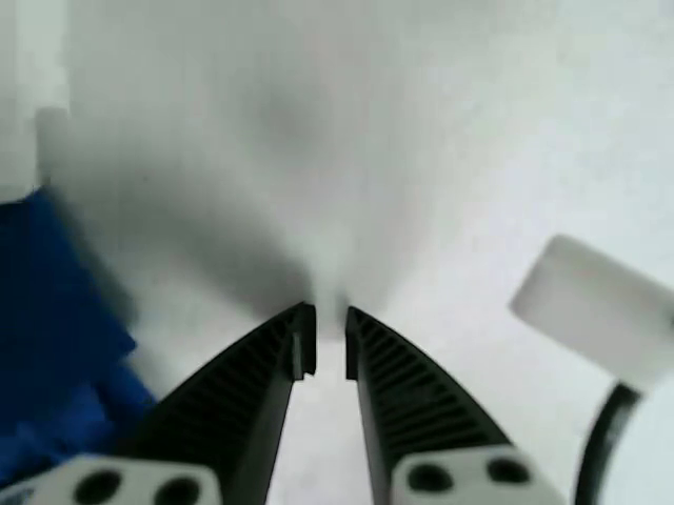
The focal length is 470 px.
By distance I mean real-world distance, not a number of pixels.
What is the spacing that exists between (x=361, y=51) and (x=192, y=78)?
0.04 meters

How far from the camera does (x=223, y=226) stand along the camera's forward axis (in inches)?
4.96

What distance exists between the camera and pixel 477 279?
13.7 cm

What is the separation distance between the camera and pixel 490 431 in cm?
8.4

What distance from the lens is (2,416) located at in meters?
0.11

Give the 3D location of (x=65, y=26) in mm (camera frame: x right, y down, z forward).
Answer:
(-60, -50, 105)

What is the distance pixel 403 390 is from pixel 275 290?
52mm

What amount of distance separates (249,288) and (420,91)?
69 mm

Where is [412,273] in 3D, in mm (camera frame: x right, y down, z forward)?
(21, 6, 135)

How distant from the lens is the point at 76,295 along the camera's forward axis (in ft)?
0.38

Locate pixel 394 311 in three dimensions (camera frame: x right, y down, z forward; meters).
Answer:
(0.017, 0.018, 0.140)

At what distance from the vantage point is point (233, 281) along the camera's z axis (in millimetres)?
132

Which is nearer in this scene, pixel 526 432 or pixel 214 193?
pixel 214 193

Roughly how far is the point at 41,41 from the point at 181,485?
3.85 inches

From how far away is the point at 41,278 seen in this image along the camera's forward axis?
11.3 cm

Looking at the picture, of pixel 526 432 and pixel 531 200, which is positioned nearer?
pixel 531 200

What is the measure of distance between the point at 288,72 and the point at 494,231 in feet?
0.23

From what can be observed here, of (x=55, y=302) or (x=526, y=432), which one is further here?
(x=526, y=432)

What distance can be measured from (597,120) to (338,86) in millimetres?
67

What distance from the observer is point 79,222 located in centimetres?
12.1

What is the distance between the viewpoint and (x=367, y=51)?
11.3 cm
